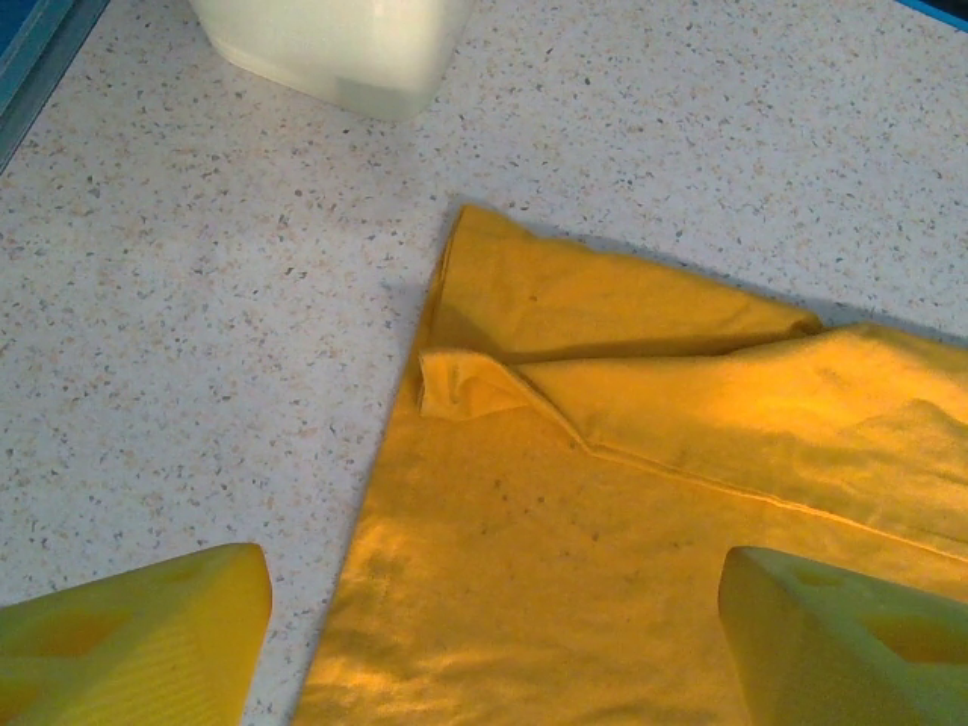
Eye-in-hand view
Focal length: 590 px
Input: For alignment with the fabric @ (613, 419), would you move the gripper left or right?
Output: The answer is right.
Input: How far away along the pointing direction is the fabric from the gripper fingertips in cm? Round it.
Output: That'd be 17 centimeters.
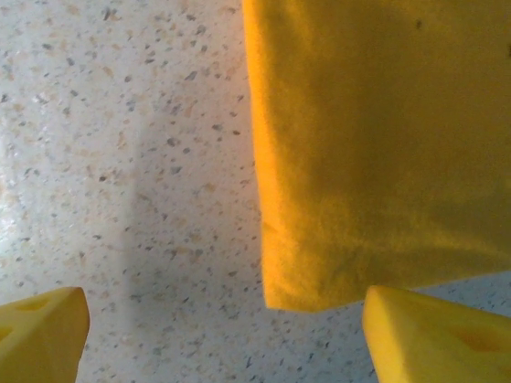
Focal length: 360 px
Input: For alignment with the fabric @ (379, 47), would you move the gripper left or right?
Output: The answer is right.
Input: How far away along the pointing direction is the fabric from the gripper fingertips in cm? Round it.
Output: That'd be 5 centimeters.
